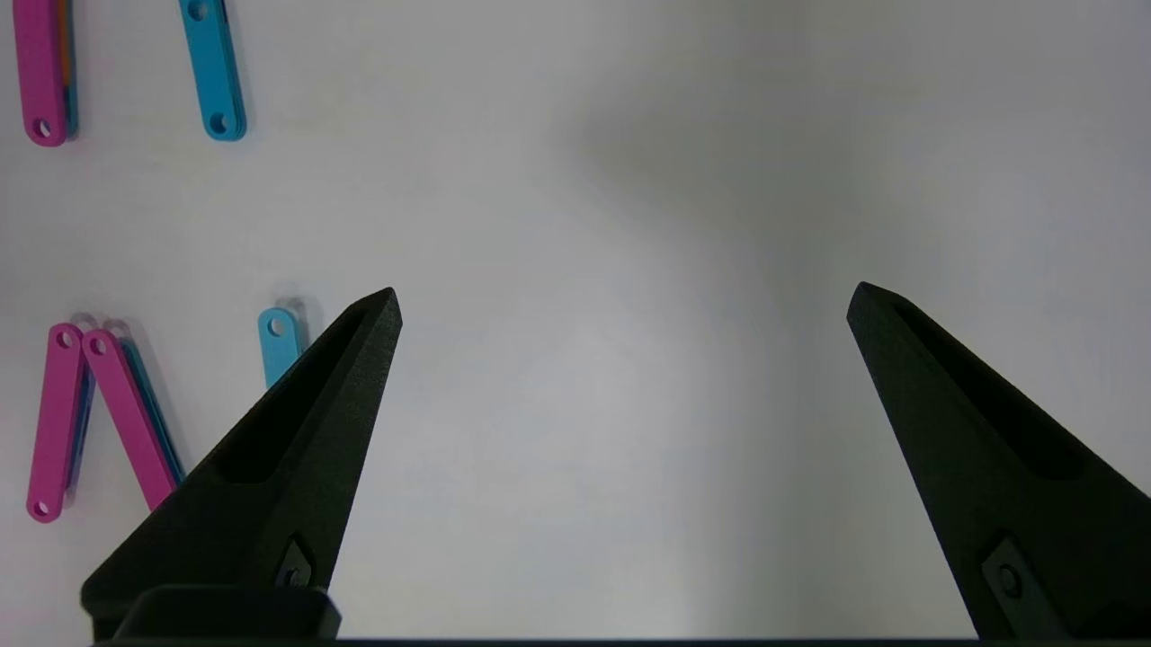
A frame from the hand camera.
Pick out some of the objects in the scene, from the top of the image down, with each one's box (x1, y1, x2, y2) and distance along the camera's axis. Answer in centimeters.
1. pink plastic strip: [13, 0, 68, 146], 28.8 cm
2. blue plastic strip: [179, 0, 246, 141], 27.3 cm
3. blue plastic strip: [258, 307, 301, 388], 30.3 cm
4. pink plastic strip: [26, 324, 85, 523], 32.7 cm
5. pink plastic strip: [83, 330, 176, 510], 31.9 cm
6. blue plastic strip: [120, 339, 185, 485], 32.5 cm

